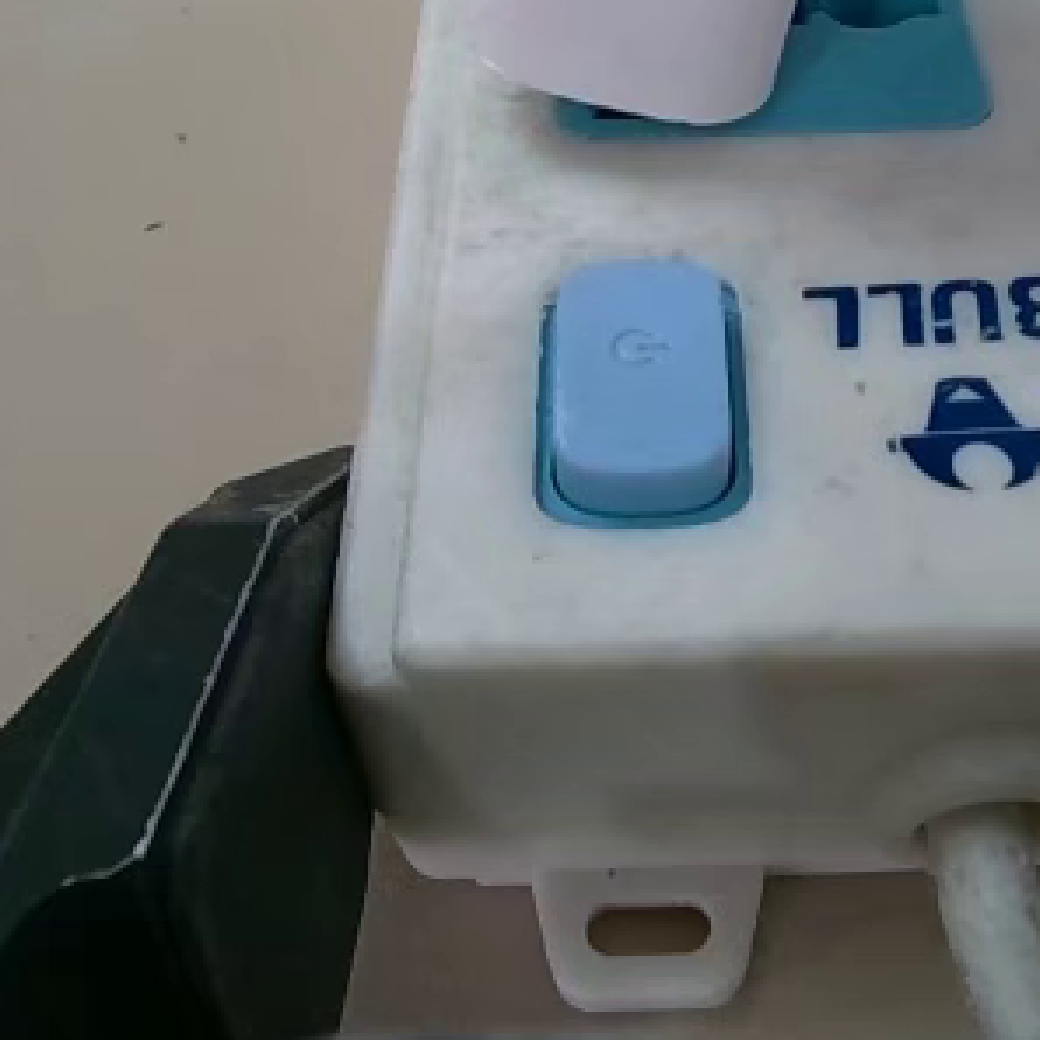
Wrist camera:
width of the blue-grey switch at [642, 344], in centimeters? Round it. Approximately 1 cm
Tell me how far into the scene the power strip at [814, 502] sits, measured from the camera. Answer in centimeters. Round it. Approximately 8 cm
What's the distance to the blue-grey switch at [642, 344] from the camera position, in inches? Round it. Approximately 3 in
